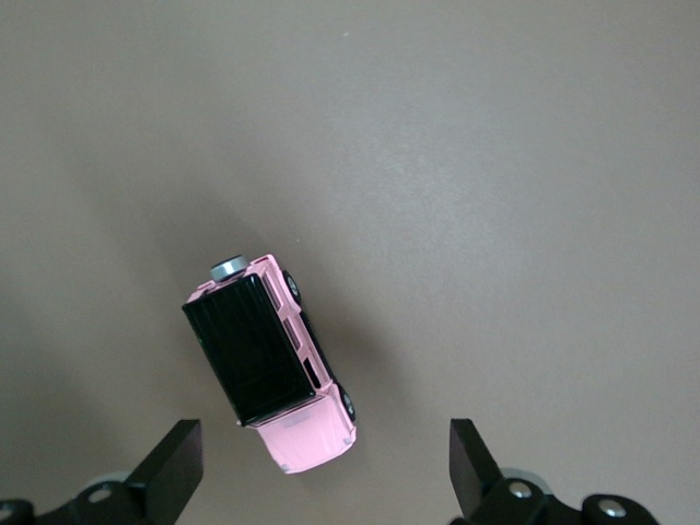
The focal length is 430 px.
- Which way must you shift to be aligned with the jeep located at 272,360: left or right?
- Left.
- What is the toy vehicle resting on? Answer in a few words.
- A plain grey surface
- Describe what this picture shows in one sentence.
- A pink toy car with a black roof sits on a plain grey surface, with two dark gripper fingers visible at the bottom of the view.
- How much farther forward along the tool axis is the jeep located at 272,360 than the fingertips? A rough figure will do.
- 56 mm.
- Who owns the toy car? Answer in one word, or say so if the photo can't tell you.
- Unknown
